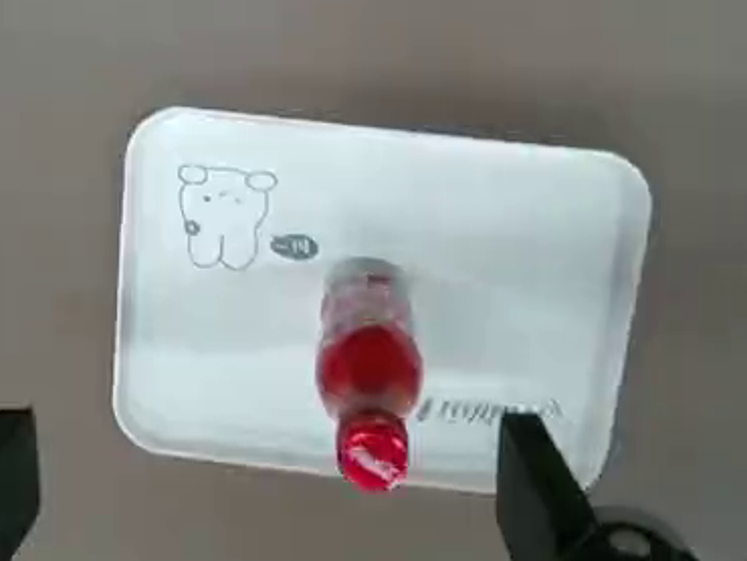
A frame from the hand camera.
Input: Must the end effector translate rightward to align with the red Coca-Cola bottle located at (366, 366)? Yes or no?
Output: yes
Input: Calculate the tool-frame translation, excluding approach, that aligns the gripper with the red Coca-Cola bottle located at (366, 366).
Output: right by 0.028 metres, then down by 0.060 metres
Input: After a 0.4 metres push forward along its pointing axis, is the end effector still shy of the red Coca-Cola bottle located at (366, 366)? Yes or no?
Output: no
